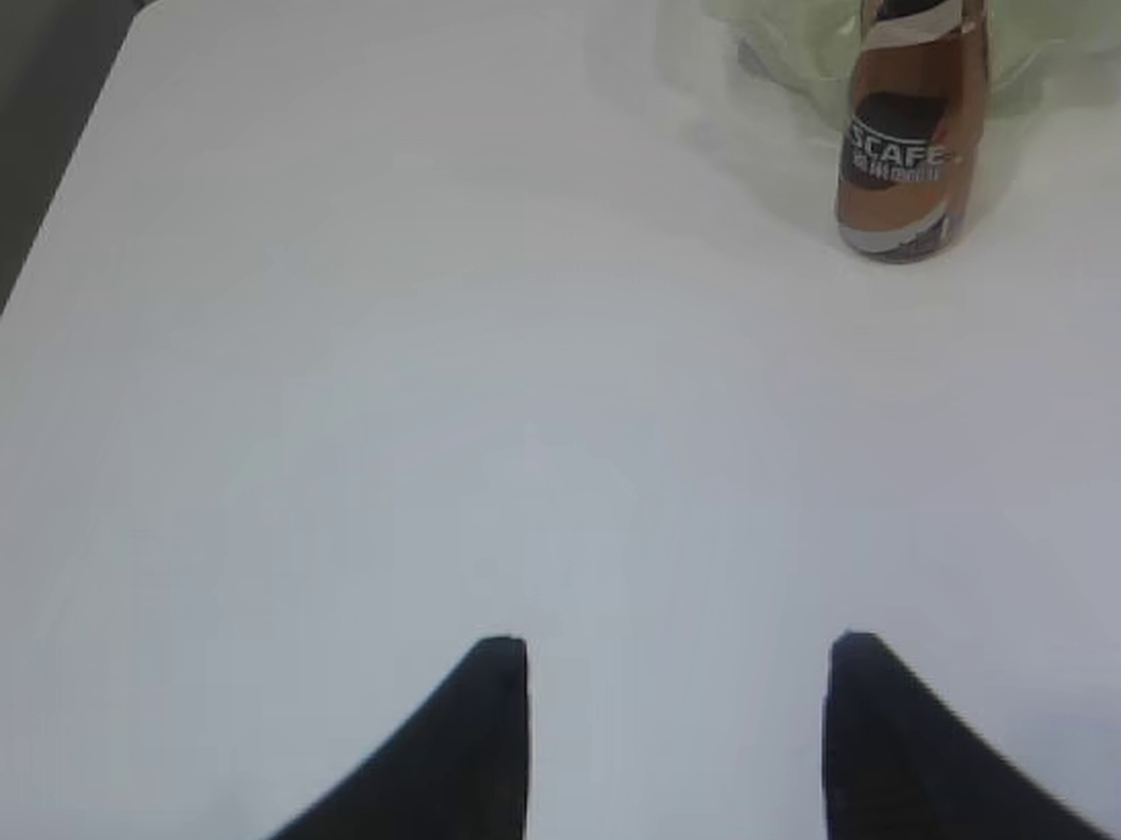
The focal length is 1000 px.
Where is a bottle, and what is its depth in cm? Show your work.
Position in the image: (923, 66)
Edges: (853, 112), (981, 128)
Apparent size = sqrt((981 - 853)^2 + (128 - 112)^2) = 129 px
Real size ≈ 5.2 cm
Distance from the camera = focal length * real size / apparent size = 1000 * 5.2 / 129 = 40.3 cm
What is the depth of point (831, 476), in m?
0.396
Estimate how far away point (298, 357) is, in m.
0.456
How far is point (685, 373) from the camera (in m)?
0.434
